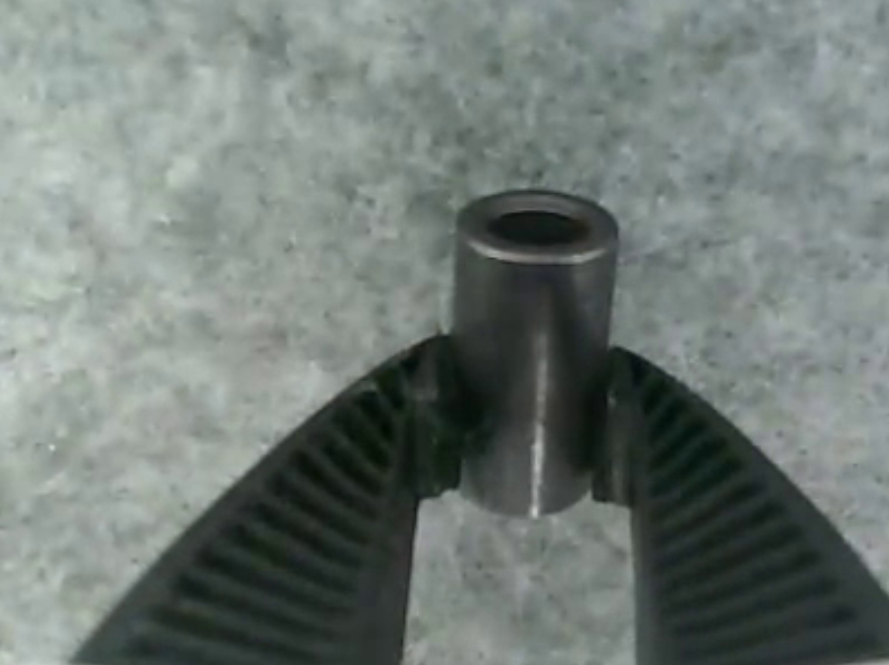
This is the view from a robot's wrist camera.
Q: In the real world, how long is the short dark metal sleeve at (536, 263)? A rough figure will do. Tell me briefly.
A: End to end, the short dark metal sleeve at (536, 263) spans about 39 mm.
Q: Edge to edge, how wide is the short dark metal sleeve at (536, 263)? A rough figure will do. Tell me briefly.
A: The short dark metal sleeve at (536, 263) has a width of 18 mm.
